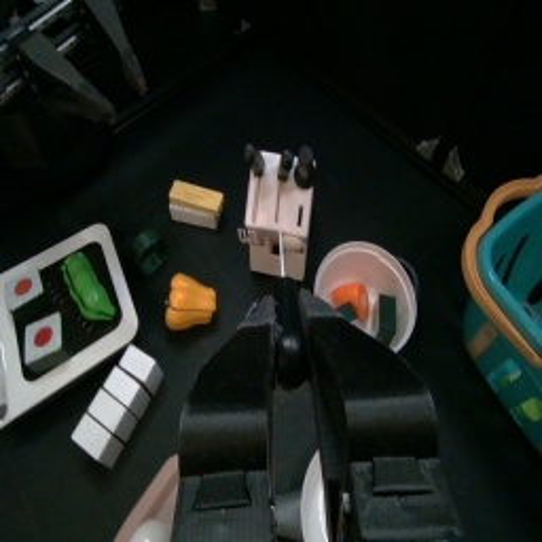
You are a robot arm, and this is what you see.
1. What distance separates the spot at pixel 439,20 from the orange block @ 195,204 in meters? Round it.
Approximately 0.38m.
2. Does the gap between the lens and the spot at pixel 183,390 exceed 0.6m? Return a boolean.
False
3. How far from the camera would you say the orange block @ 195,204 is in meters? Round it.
Approximately 0.46m.
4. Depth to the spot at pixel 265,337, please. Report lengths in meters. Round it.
Approximately 0.10m.
